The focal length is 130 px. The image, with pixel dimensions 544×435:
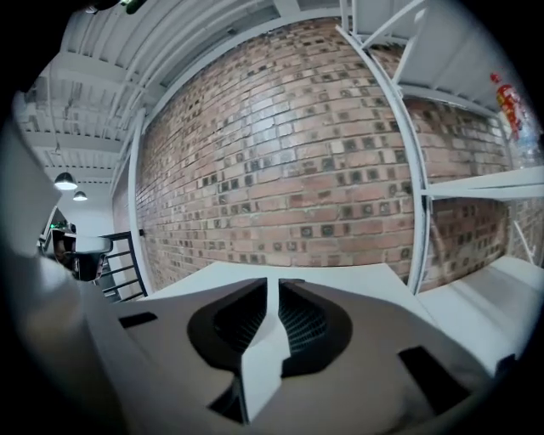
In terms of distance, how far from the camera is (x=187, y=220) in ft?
2.545

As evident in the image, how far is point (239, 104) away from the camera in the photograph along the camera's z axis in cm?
56.2

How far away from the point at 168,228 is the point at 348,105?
1410mm

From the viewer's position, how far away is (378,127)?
0.350 m

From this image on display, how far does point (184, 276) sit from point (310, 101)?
140.4cm

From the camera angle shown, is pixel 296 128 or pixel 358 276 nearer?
pixel 358 276

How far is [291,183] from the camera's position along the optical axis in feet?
1.652

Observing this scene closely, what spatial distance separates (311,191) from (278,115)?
0.380 metres

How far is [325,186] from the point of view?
455 millimetres

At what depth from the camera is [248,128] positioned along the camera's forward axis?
553 mm

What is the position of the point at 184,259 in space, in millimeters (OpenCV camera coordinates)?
(-683, 338, 845)

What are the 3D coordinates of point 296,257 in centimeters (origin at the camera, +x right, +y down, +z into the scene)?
(10.0, 17.8, 52.1)

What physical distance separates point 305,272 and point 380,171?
47.7cm

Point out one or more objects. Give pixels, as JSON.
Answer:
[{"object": "white beamed ceiling", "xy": [94, 60]}]

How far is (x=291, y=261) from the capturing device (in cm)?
52.8

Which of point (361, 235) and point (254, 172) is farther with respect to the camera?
point (254, 172)

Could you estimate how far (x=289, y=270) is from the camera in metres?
0.501
